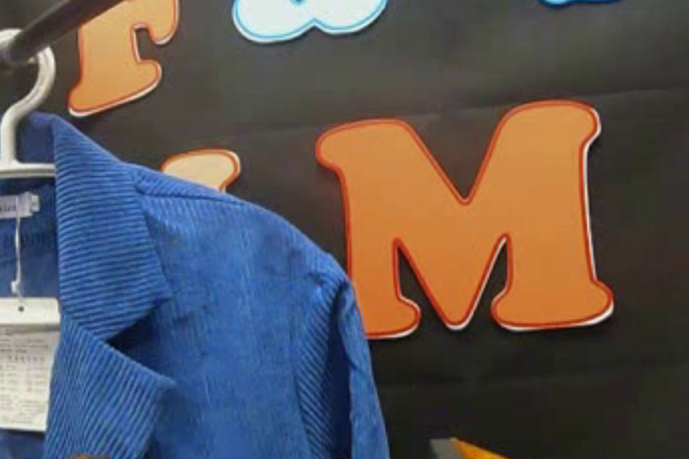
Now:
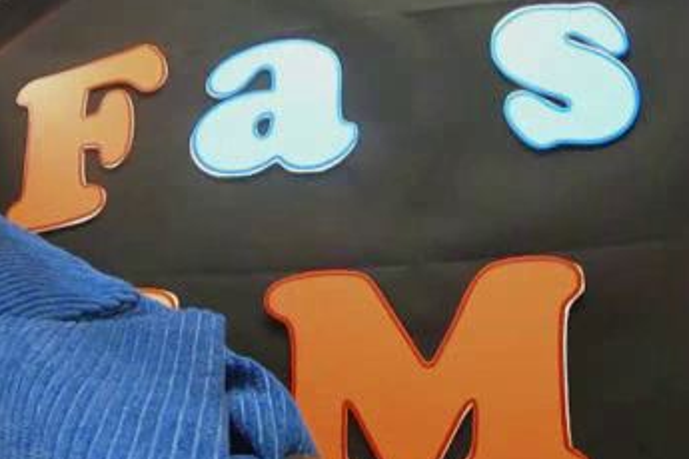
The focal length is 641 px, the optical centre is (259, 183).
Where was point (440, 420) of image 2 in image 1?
[478, 254]
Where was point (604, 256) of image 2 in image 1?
[617, 101]
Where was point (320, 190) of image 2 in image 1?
[356, 48]
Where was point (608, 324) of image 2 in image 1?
[624, 166]
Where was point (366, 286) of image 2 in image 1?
[404, 132]
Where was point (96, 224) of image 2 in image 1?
[156, 95]
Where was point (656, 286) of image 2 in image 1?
[666, 131]
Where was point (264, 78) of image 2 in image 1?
out of view
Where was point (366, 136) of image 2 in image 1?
out of view
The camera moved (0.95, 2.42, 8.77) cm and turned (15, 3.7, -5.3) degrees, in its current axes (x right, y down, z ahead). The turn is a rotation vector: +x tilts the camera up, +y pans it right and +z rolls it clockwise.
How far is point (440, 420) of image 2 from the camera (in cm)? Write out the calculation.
Same point in image 1: (478, 254)
Lens distortion: too large to triangulate
Estimated depth ~ 64.0 cm
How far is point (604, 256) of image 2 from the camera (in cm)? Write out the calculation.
Same point in image 1: (617, 101)
Lens distortion: too large to triangulate
Estimated depth ~ 65.9 cm
